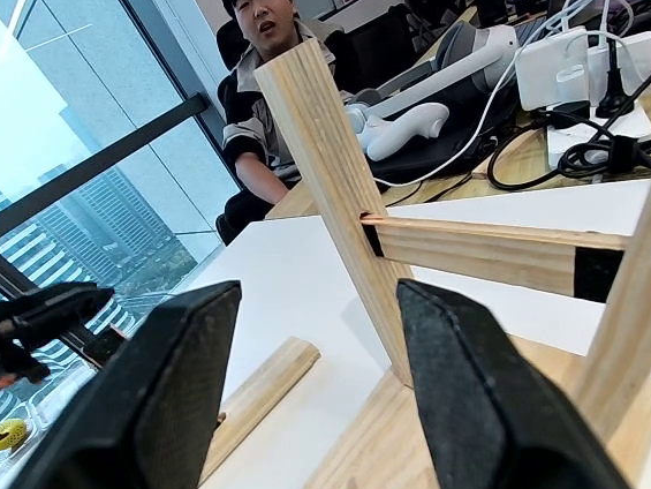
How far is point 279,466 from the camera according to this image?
9.90 inches

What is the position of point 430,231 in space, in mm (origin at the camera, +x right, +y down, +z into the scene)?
(51, -6, 171)

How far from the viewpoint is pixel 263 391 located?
0.299 metres

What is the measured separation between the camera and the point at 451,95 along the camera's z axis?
0.576 m

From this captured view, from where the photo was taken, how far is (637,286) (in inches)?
4.16

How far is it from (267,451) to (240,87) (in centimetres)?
105.5

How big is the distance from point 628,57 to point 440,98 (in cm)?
23.8

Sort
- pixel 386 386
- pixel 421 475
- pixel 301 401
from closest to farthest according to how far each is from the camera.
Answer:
1. pixel 421 475
2. pixel 386 386
3. pixel 301 401

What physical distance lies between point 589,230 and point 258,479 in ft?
1.115

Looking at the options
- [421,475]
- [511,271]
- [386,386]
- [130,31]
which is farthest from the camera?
[130,31]

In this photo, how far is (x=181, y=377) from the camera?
0.205 ft

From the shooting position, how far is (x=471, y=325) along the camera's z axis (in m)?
0.067

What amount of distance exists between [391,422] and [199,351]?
0.610 feet

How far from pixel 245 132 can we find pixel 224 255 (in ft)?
1.881

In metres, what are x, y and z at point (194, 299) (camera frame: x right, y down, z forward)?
(-0.030, 0.012, 0.078)

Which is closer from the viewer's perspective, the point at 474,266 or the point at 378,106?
the point at 474,266

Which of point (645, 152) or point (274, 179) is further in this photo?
point (274, 179)

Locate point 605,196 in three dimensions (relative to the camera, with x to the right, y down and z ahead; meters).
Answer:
(0.258, -0.043, 0.333)

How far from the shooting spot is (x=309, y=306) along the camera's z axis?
393 millimetres

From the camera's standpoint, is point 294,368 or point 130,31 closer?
point 294,368

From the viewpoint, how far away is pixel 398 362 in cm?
22.9

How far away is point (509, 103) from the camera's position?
52.7cm

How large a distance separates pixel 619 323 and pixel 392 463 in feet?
0.467
